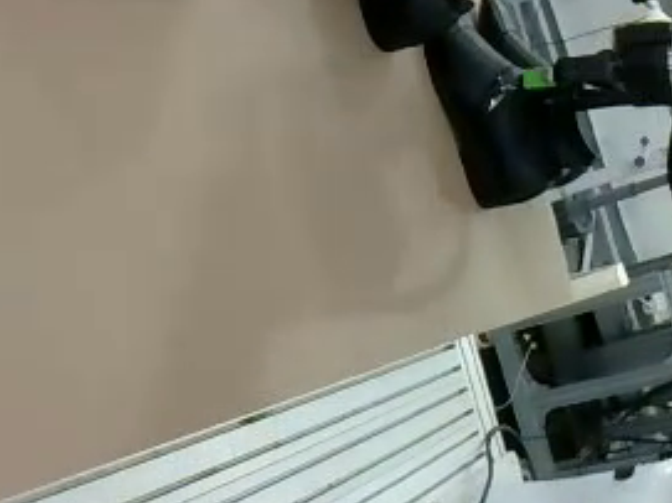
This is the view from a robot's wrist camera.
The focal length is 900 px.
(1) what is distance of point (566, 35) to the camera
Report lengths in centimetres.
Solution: 474.1 centimetres
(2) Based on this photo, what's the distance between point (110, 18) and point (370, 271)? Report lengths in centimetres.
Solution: 31.2 centimetres
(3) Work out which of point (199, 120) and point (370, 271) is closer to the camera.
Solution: Point (199, 120)
